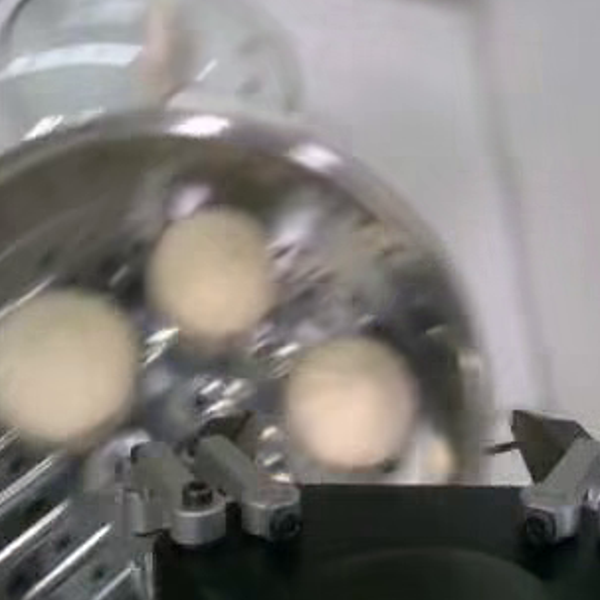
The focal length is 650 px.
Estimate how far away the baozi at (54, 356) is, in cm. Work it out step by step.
True size: about 7.3 cm
Edge pixels: (26, 305), (96, 429)
Size in pixels = sqrt((96 - 26)^2 + (429 - 305)^2) = 142 px
Depth = focal length * true size / size in pixels = 650 * 7.3 / 142 = 33.4 cm
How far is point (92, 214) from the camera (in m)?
0.399
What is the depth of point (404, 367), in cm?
36.7
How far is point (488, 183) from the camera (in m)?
0.711
